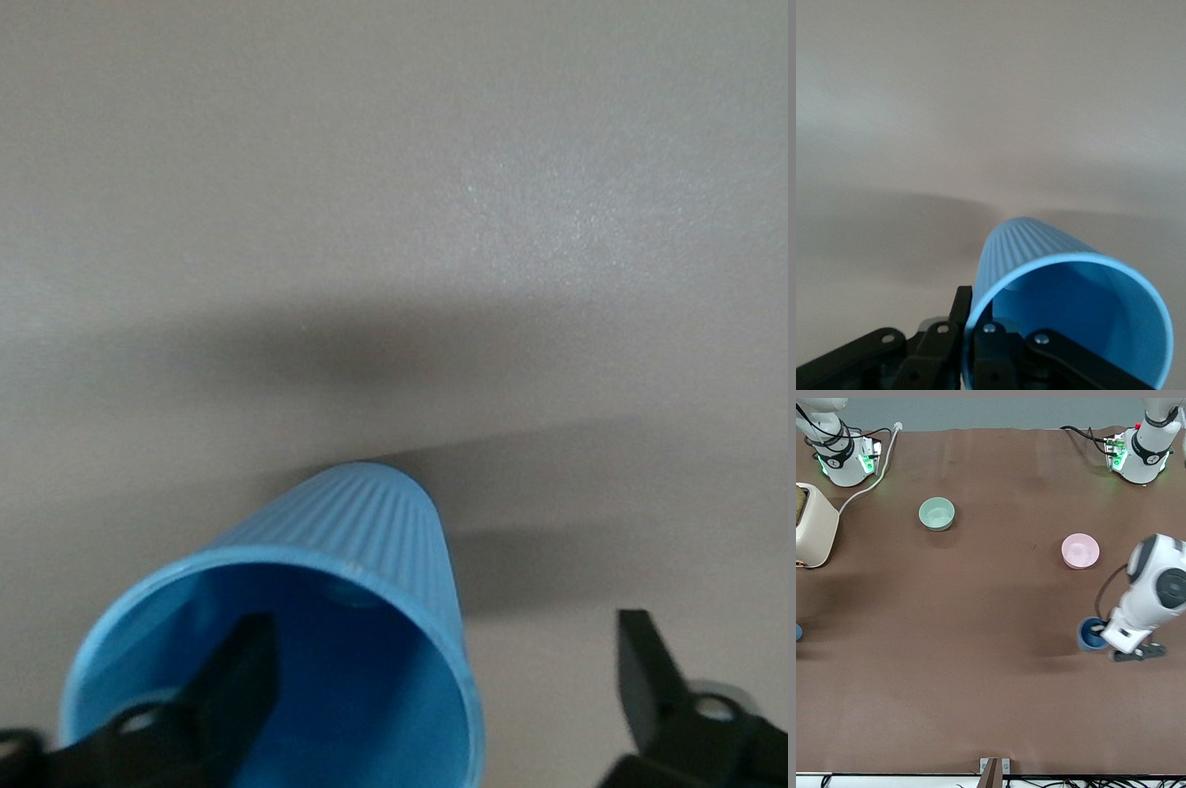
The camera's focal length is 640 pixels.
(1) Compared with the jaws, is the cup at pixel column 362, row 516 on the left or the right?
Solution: left
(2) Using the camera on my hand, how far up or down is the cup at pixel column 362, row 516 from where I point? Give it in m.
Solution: up: 0.031
